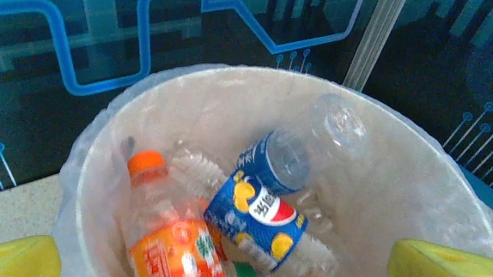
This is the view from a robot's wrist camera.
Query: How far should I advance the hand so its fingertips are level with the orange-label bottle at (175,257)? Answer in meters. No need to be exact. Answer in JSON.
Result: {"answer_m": 0.08}
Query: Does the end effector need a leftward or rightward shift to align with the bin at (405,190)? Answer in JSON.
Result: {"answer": "right"}
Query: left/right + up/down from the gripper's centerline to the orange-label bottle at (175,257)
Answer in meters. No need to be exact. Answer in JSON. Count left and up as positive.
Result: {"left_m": 0.03, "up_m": -0.09}
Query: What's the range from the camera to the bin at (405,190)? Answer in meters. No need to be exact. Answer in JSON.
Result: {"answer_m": 0.26}
